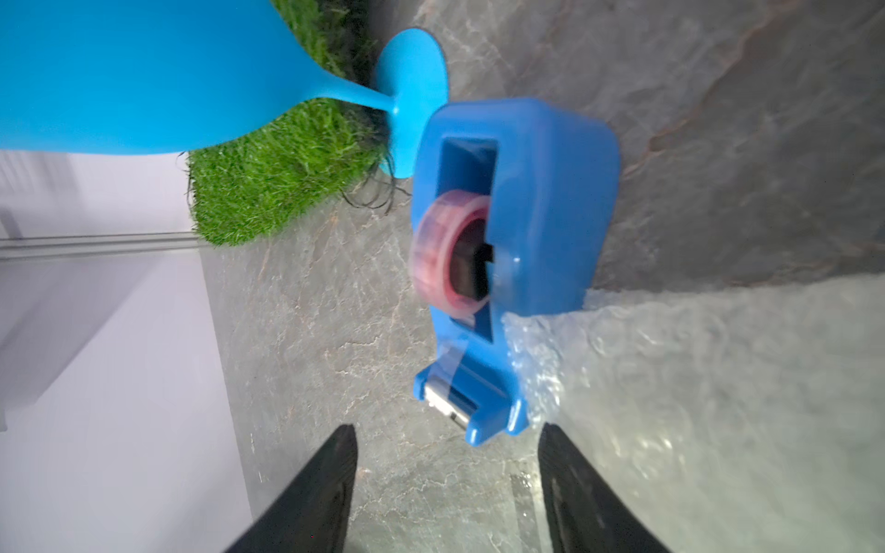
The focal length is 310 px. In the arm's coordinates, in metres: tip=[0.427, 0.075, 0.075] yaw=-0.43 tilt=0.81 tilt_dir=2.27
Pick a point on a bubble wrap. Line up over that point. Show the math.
Bubble wrap: pixel (717, 398)
Spot straight below the gripper: (505, 402)
Gap right in the picture ≈ 0.059 m
Gap up in the picture ≈ 0.013 m
Picture right, in the arm's axes = (cos(yaw), sin(yaw)) = (cos(-0.43), sin(-0.43)) = (0.909, -0.417)
Picture up, in the arm's axes = (-sin(yaw), cos(yaw)) = (0.417, 0.909)
Move = gap right * picture right + gap up * picture up = 0.059 * (0.909, -0.417) + 0.013 * (0.417, 0.909) = (0.059, -0.013) m
New position = tip + move = (0.427, 0.075) + (0.059, -0.013) = (0.486, 0.062) m
Length of the move = sqrt(0.059^2 + (-0.013)^2) = 0.060 m
Lined up already (within 0.02 m)? 0.060 >= 0.02, so no
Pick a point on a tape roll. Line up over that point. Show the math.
Tape roll: pixel (459, 208)
Spot straight below the gripper: (505, 402)
Gap right in the picture ≈ -0.004 m
Gap up in the picture ≈ 0.067 m
Picture right, in the arm's axes = (cos(yaw), sin(yaw)) = (cos(-0.43), sin(-0.43)) = (0.909, -0.417)
Picture up, in the arm's axes = (-sin(yaw), cos(yaw)) = (0.417, 0.909)
Move = gap right * picture right + gap up * picture up = -0.004 * (0.909, -0.417) + 0.067 * (0.417, 0.909) = (0.024, 0.063) m
New position = tip + move = (0.427, 0.075) + (0.024, 0.063) = (0.451, 0.138) m
Length of the move = sqrt(0.024^2 + 0.063^2) = 0.067 m
Lined up already (within 0.02 m)? 0.067 >= 0.02, so no
